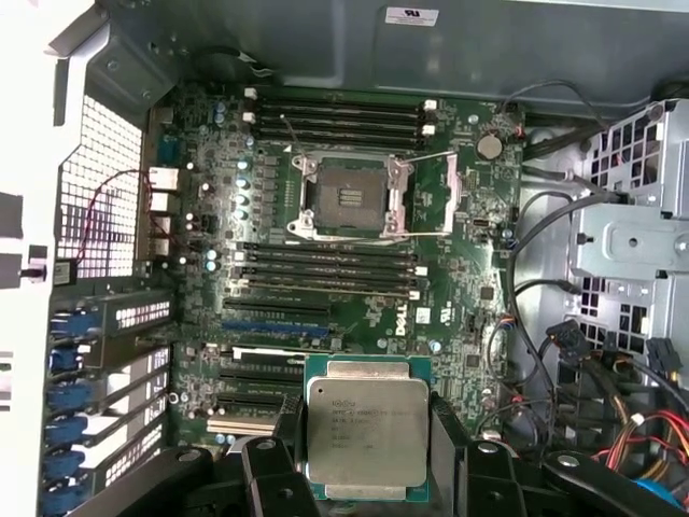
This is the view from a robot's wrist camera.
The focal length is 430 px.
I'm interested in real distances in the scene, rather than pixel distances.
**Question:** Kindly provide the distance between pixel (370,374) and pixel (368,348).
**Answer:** 0.212 meters

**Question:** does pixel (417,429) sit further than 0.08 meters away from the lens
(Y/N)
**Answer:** Y

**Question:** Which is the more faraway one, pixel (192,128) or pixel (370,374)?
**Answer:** pixel (192,128)

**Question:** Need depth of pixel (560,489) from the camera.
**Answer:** 0.100 meters

